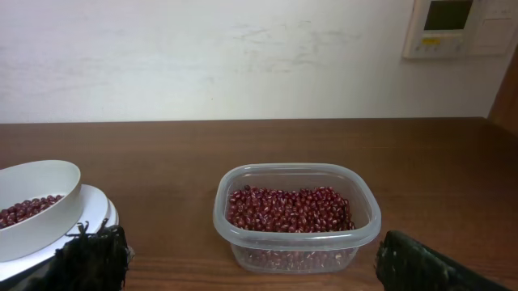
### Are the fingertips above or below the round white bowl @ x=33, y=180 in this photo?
below

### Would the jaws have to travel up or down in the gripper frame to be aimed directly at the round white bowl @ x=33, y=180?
down

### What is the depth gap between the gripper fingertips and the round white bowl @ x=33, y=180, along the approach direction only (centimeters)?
about 19.2 centimeters

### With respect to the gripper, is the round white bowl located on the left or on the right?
left

